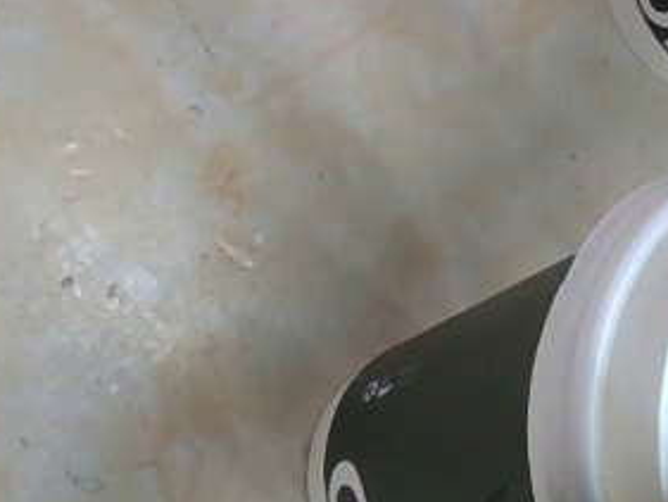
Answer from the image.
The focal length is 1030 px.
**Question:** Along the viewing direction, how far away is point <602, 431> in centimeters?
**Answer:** 13.5cm.

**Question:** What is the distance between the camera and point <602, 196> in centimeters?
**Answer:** 30.0cm.

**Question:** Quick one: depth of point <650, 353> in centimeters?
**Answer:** 13.5cm.

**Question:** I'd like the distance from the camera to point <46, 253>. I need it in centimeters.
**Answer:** 22.5cm.

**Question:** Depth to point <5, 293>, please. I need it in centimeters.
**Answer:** 22.0cm.

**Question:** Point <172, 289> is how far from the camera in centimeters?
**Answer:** 23.5cm.

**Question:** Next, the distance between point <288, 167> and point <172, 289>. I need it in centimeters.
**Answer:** 4.1cm.

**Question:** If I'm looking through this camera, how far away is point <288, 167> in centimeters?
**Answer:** 25.4cm.

